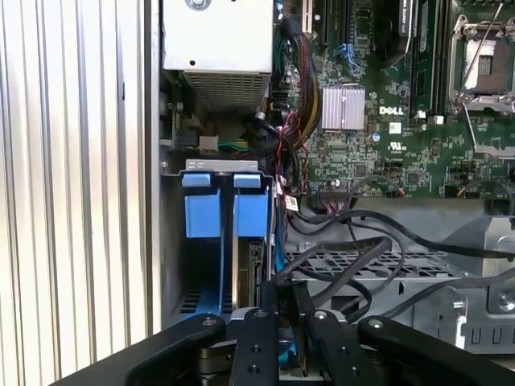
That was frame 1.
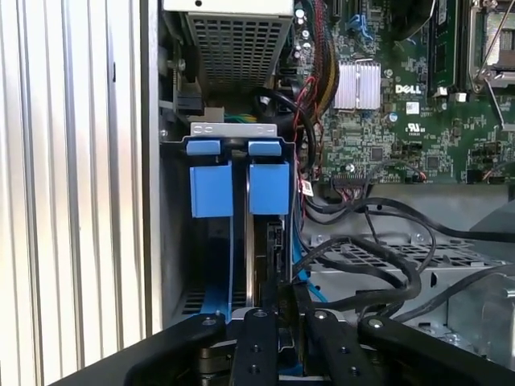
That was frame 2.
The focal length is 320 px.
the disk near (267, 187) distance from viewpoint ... 165mm.
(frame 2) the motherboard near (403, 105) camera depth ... 308mm.
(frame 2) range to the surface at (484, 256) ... 267mm.
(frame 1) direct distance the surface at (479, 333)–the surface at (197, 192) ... 272mm.
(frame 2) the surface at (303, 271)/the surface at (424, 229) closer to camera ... The surface at (303, 271).
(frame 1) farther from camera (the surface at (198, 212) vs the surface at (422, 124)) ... The surface at (422, 124).
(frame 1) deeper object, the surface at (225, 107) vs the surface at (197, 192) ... The surface at (225, 107).
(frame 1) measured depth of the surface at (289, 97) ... 325mm.
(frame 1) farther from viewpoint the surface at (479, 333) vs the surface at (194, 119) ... The surface at (479, 333).
